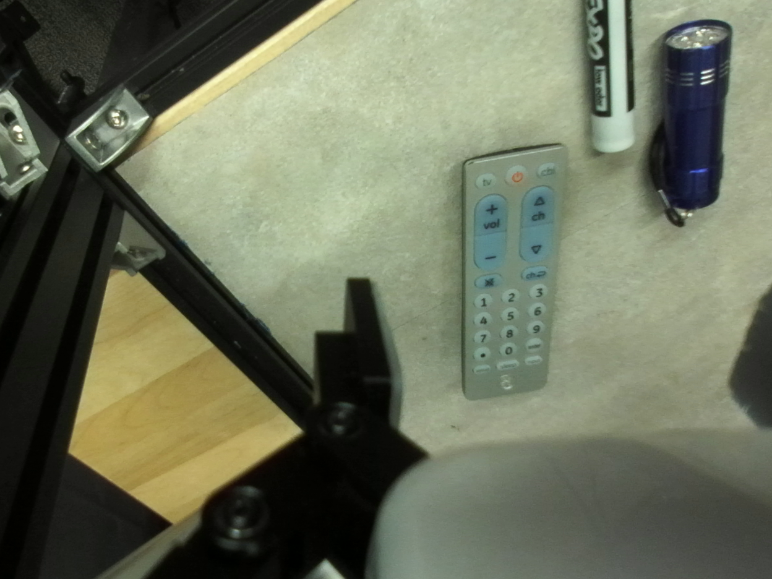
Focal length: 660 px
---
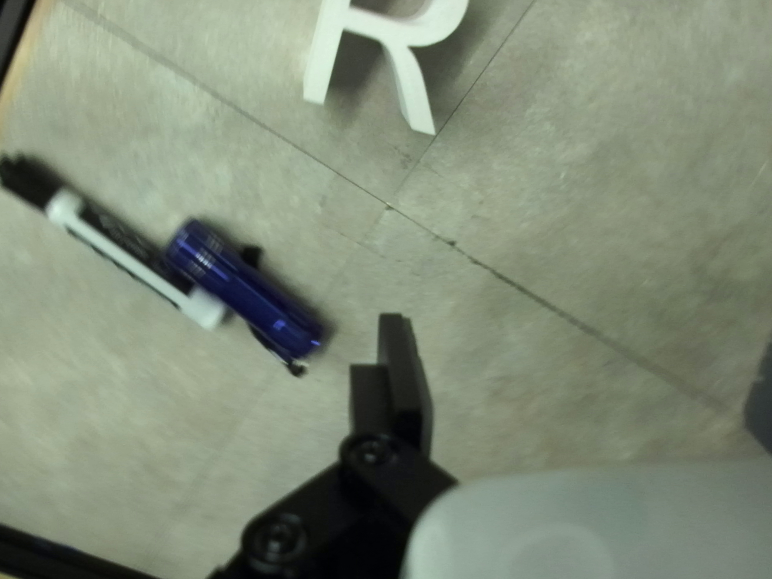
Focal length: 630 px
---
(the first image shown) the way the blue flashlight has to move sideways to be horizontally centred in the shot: left.
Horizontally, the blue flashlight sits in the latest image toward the left.
